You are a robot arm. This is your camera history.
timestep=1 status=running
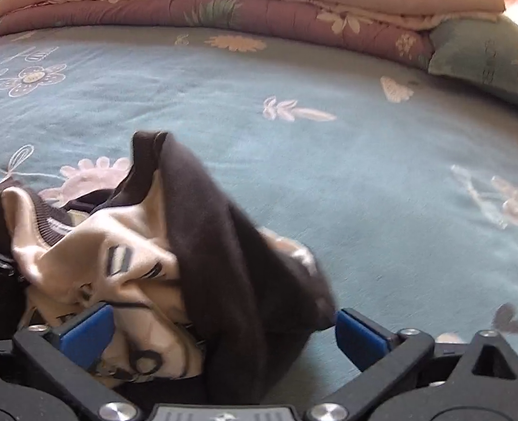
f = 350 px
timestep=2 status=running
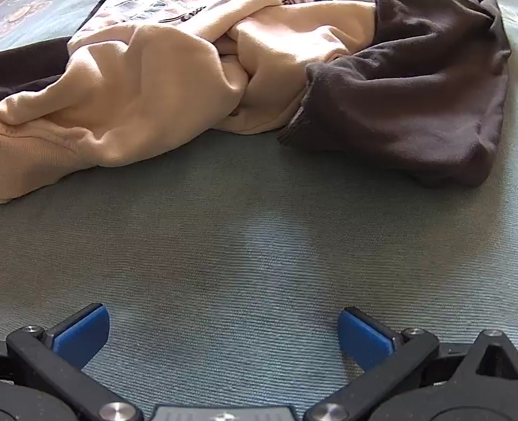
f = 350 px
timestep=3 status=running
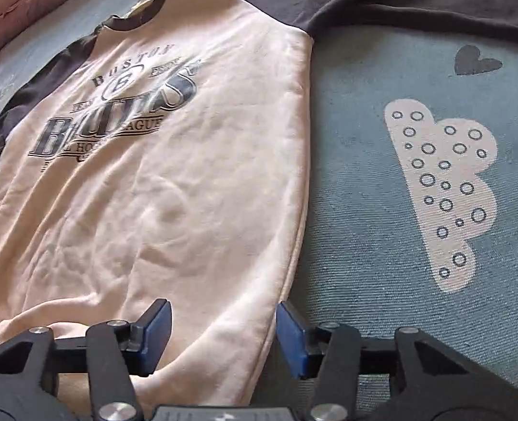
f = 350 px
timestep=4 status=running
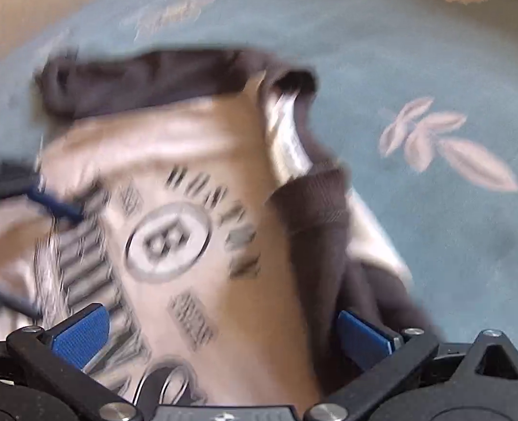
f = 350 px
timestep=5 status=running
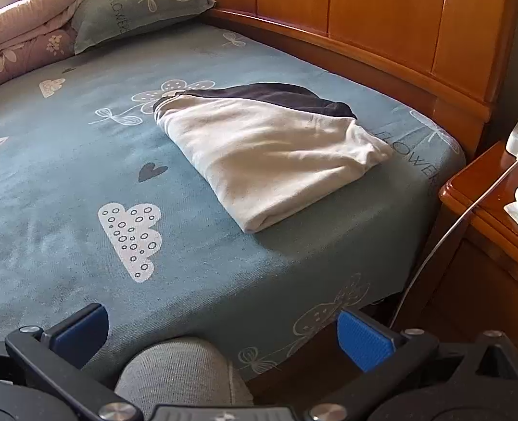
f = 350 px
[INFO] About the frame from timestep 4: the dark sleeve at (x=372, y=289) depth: 15.9 centimetres
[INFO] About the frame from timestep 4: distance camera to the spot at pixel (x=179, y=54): 42.4 centimetres
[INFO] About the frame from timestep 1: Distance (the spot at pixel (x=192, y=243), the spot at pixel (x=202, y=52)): 53.0 centimetres
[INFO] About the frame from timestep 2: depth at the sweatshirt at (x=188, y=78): 18.7 centimetres
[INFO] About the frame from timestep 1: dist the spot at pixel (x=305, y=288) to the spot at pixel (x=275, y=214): 14.0 centimetres
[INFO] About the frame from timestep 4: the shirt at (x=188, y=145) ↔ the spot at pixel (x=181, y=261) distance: 11.9 centimetres
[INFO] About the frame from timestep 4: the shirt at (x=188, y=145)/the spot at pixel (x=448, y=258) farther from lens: the shirt at (x=188, y=145)
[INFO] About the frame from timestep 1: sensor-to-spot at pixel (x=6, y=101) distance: 46.4 centimetres
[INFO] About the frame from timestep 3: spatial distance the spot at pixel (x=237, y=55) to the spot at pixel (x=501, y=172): 24.2 centimetres
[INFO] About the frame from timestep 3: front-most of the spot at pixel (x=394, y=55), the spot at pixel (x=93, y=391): the spot at pixel (x=93, y=391)
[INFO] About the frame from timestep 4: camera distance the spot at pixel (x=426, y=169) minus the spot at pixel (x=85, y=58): -33.9 centimetres
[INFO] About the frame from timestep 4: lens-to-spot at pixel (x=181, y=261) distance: 23.0 centimetres
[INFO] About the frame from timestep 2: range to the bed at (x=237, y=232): 18.3 centimetres
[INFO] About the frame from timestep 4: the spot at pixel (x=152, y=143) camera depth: 32.3 centimetres
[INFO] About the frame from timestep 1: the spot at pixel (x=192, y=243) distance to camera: 15.5 centimetres
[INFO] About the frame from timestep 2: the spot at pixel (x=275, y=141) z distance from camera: 21.7 centimetres
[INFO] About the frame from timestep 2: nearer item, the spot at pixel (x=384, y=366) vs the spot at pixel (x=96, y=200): the spot at pixel (x=384, y=366)
